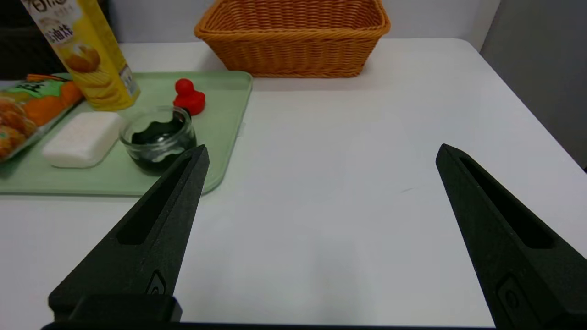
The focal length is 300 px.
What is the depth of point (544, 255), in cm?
6.9
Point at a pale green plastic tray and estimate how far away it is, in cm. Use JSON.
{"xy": [29, 177], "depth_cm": 34.8}
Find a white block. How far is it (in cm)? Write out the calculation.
Position in the image: (82, 142)
Edge pixels: (58, 167), (114, 112)
Size in the image = √((114 - 58)² + (167 - 112)²) = 78 px
Real size ≈ 9.2 cm
Depth = focal length × real size / size in the image = 300 × 9.2 / 78 = 35.4 cm
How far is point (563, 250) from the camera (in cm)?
7.0
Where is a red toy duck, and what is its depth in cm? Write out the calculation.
Position in the image: (190, 100)
Edge pixels: (175, 89), (204, 106)
Size in the image = √((204 - 175)² + (106 - 89)²) = 34 px
Real size ≈ 4.5 cm
Depth = focal length × real size / size in the image = 300 × 4.5 / 34 = 39.7 cm
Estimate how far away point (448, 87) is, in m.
0.459
